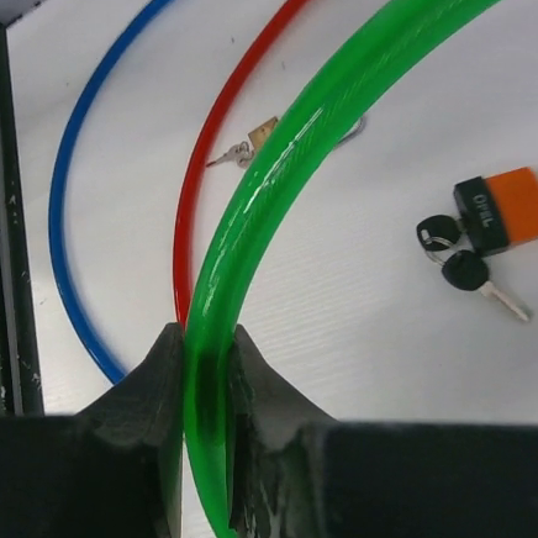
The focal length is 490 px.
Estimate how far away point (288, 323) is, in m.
0.337
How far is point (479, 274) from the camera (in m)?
0.282
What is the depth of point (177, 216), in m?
0.392
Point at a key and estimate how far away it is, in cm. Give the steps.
Position in the image: (439, 226)
Opposite edges: (434, 216), (445, 249)
Span in the image = sqrt((445 - 434)^2 + (249 - 216)^2) = 35 px
True span ≈ 2.1 cm
Depth = focal length * true span / span in the image = 490 * 2.1 / 35 = 29.4 cm
